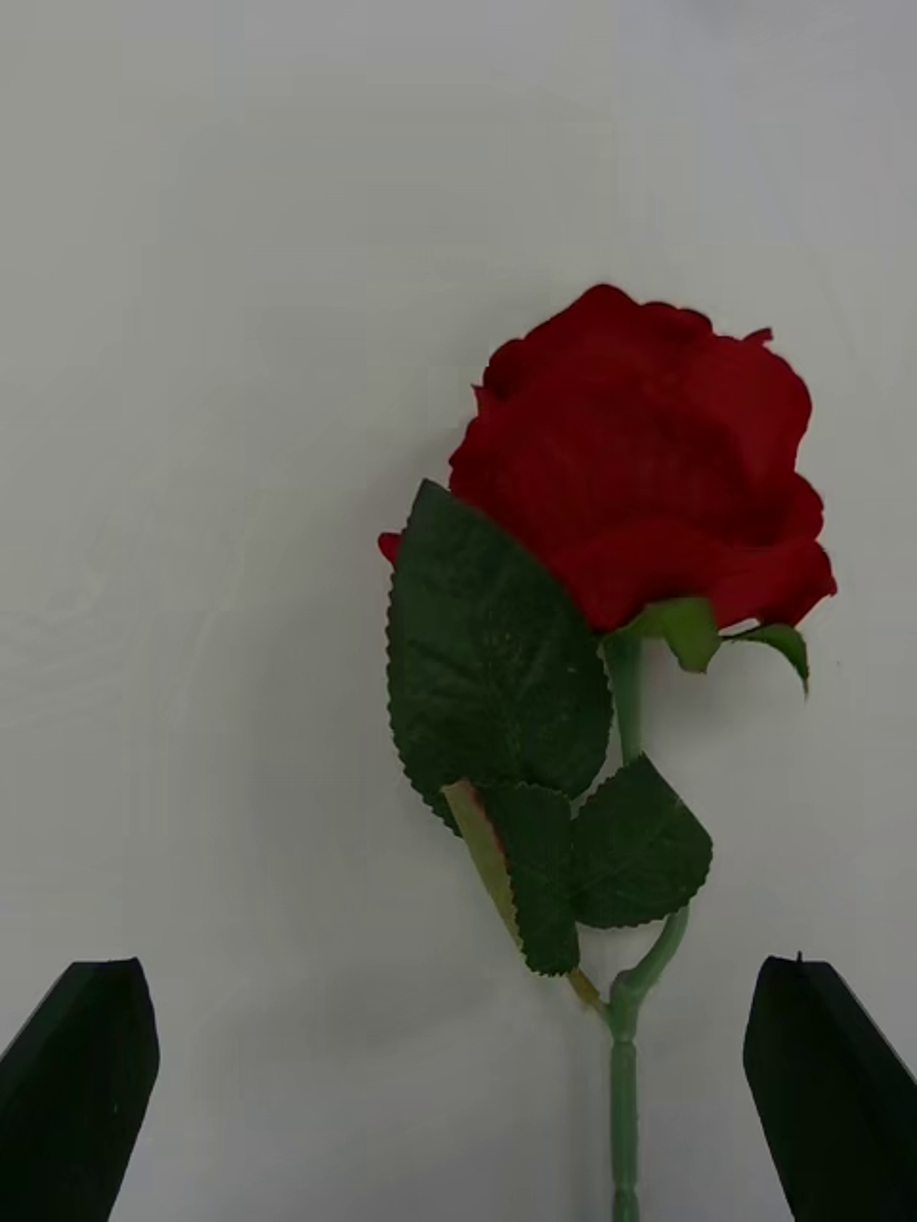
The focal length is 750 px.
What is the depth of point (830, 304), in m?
0.225
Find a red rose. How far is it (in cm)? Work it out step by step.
Position in the image: (629, 455)
Edges: (450, 462), (796, 451)
Size in the image = sqrt((796 - 450)^2 + (462 - 451)^2) = 346 px
Actual size ≈ 6.6 cm
Depth = focal length * actual size / size in the image = 750 * 6.6 / 346 = 14.3 cm
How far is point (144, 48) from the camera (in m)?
0.191
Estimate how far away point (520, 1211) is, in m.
0.160
